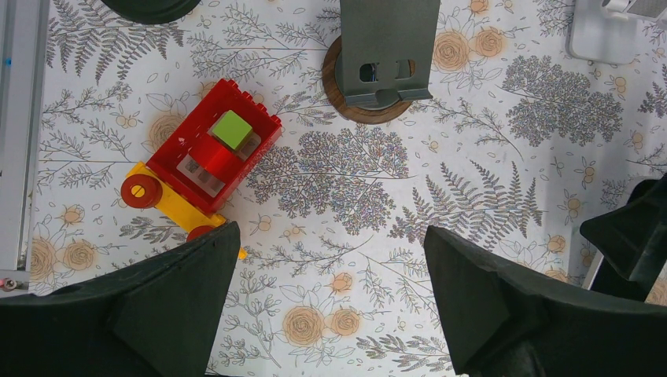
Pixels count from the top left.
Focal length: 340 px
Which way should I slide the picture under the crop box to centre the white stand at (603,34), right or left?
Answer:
left
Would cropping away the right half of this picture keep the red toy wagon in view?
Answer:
yes
